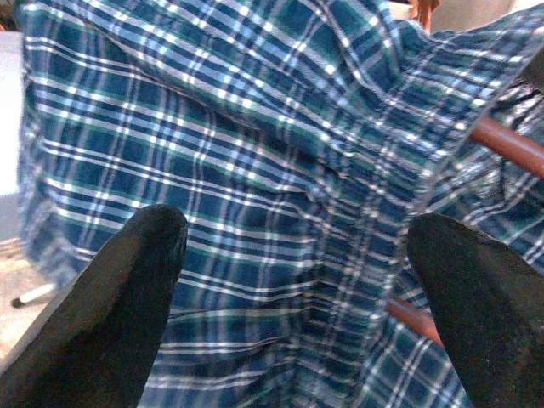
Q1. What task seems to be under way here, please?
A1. Handling a hanging garment

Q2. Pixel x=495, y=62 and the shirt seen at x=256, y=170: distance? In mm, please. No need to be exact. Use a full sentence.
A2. Pixel x=495, y=62 and the shirt seen at x=256, y=170 sit about 93 millimeters from each other.

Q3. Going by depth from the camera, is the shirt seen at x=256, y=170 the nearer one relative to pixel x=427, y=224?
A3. No

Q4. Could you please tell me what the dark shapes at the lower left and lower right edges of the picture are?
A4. The gripper's fingers

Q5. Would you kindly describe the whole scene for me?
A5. A blue, green and white plaid garment fills most of the view, draped over or hanging near reddish-brown rods. Two dark gripper fingers reach in from the lower corners. A lighter, blurry background shows at the left edge.

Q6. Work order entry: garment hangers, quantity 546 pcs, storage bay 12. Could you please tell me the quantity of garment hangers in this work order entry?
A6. 546 pcs

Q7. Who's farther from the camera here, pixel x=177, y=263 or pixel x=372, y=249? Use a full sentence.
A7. Of the pair pixel x=177, y=263 and pixel x=372, y=249, the one farther out is pixel x=372, y=249.

